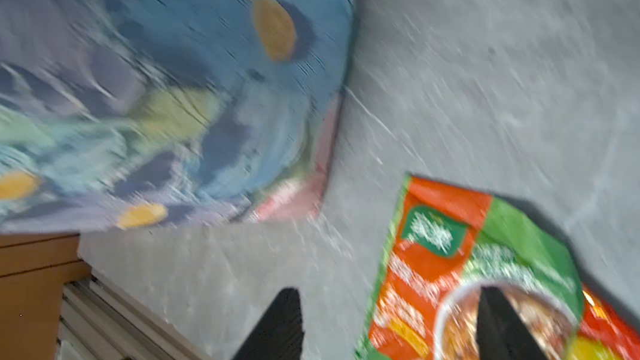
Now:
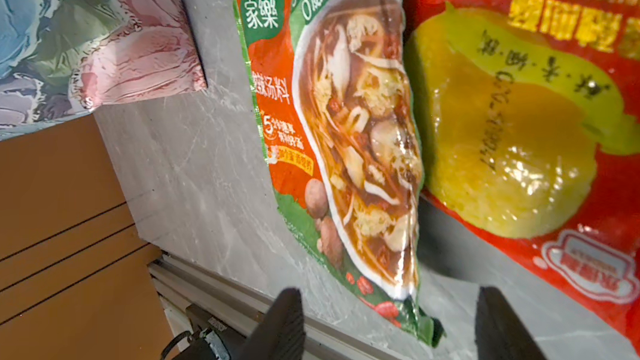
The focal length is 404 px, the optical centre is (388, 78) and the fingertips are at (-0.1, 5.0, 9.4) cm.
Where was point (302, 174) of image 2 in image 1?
[412, 351]
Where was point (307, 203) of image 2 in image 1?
out of view
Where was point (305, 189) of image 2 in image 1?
out of view
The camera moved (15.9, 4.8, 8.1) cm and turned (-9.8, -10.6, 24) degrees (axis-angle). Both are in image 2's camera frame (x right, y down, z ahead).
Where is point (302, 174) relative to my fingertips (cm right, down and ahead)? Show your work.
Match in image 1: (412, 351)
Lens distortion: small
With the camera's turn undone = (412, 351) rotated by (9.8, 10.6, -24) degrees = (574, 226)
Disparity in x = 574 − 302 = 272 px
Pixels from centre = 574 − 388 = 186 px
Depth = (focal length × move right − pixels from centre × move ahead) ÷ disparity = (404 × 15.9 − 186 × 8.1) ÷ 272 = (6423.6 − 1506.6) ÷ 272 = 4917 ÷ 272 = 18.1 cm
Right of the camera ≈ -3.9 cm
Down from the camera ≈ 4.0 cm
From the fingertips = (right, down, depth) − fingertips = (-3.9, 4.0, 18.1) − (-0.1, 5.0, 9.4) = (-3.8, -1.0, 8.7) cm
If I closed now, would that point be between the fingertips? no
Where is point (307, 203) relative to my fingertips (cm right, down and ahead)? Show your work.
Match in image 1: out of view, so can't triangulate
Estimated depth ≈ 18.5 cm
Right of the camera ≈ -3.7 cm
Down from the camera ≈ 5.4 cm
From the fingertips = (right, down, depth) − fingertips = (-3.7, 5.4, 18.5) − (-0.1, 5.0, 9.4) = (-3.6, 0.4, 9.1) cm
If I closed now, would that point be between the fingertips? no
